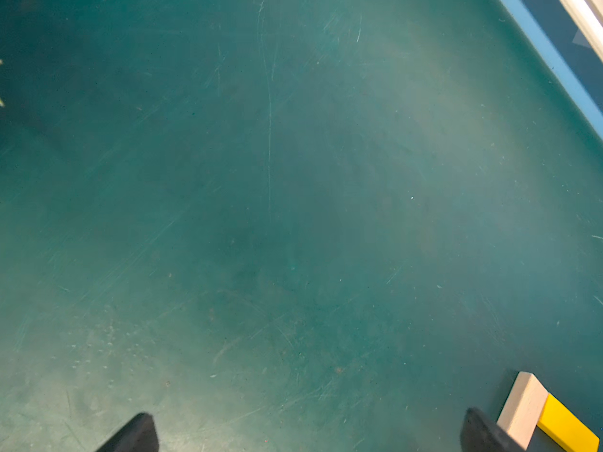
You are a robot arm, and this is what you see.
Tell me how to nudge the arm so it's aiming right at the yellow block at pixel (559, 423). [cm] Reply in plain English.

24.5 cm to the right and 22.2 cm down, roughly.

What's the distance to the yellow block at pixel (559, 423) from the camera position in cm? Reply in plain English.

About 31.6 cm.

